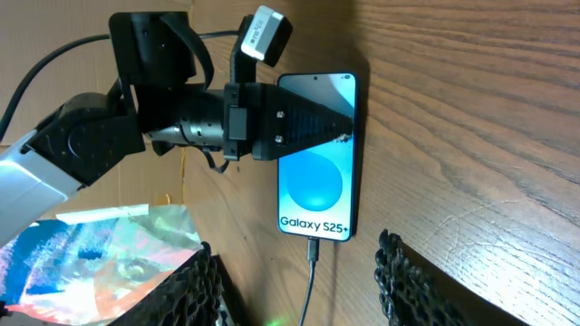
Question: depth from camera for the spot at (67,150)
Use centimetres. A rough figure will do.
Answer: As far as I can tell, the spot at (67,150) is 24 cm from the camera.

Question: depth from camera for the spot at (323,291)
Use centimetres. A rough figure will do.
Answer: As far as I can tell, the spot at (323,291) is 33 cm from the camera.

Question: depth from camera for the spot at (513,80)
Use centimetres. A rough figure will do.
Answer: As far as I can tell, the spot at (513,80) is 17 cm from the camera.

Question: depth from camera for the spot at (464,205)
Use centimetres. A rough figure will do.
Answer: As far as I can tell, the spot at (464,205) is 19 cm from the camera.

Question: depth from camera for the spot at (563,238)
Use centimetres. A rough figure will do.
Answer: As far as I can tell, the spot at (563,238) is 15 cm from the camera.

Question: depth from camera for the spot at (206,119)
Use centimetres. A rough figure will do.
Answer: As far as I can tell, the spot at (206,119) is 27 cm from the camera.

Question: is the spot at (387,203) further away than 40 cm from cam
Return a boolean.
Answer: False

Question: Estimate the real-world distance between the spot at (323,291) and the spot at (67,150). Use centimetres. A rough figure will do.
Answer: The 3D distance between the spot at (323,291) and the spot at (67,150) comes to 28 cm.

